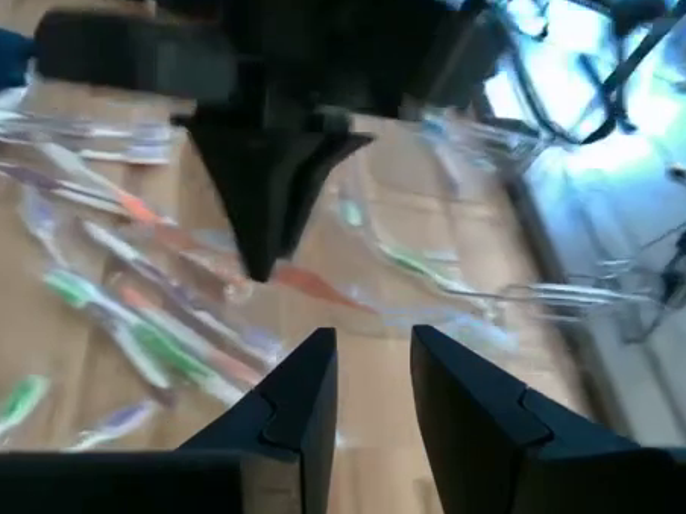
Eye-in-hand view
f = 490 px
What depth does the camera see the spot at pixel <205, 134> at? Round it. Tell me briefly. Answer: 8 in, roughly.
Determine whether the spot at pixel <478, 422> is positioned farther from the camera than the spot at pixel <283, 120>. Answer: nope
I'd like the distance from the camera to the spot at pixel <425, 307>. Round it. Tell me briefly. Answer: I'd say 17 in.
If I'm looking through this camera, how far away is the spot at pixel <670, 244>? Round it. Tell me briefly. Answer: I'd say 90 in.
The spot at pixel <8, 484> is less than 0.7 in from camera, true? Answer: nope
